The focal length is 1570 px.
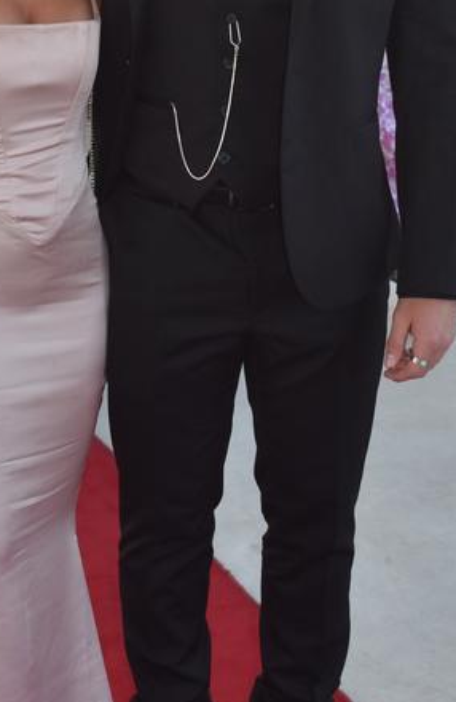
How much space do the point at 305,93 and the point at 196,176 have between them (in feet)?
0.76

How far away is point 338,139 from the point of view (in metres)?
2.64

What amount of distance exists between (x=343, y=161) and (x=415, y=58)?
21 cm

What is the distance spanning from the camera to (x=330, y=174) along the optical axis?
104 inches

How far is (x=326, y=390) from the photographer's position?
280 cm

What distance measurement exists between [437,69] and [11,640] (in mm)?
1232

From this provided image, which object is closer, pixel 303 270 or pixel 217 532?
pixel 303 270

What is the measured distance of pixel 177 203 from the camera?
105 inches

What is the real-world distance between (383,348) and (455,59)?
1.81ft

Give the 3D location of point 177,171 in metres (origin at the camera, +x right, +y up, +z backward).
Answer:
(-0.08, 0.30, -2.63)

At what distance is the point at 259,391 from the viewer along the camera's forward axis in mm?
2859

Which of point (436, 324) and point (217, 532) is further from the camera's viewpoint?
point (217, 532)

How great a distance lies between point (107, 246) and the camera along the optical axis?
9.09 ft

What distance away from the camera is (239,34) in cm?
254

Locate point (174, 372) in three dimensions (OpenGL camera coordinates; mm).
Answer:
(-94, -37, -2767)

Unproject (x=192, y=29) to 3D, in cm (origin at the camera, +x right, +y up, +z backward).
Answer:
(-6, 53, -256)

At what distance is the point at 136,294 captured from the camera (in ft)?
8.95

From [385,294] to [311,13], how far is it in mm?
579

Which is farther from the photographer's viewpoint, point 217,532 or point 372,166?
point 217,532

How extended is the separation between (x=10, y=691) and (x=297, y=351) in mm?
784

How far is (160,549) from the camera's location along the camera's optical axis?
2.92 meters
